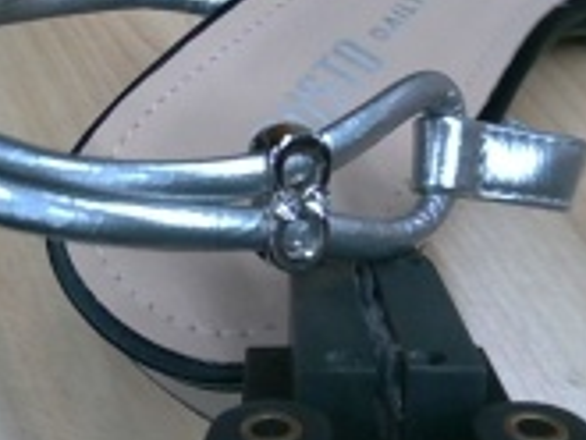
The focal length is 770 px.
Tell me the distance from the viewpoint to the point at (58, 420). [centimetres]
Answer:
15.2 centimeters
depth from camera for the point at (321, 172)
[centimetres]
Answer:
8.3 centimeters
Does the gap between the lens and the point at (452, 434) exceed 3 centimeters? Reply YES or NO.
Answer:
YES
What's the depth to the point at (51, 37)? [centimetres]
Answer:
18.7 centimeters
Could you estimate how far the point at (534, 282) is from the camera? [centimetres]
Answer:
16.4 centimeters
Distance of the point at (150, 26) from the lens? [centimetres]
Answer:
18.8 centimeters
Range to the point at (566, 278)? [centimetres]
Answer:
16.5 centimeters
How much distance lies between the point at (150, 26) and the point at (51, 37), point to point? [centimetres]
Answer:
2.4 centimeters
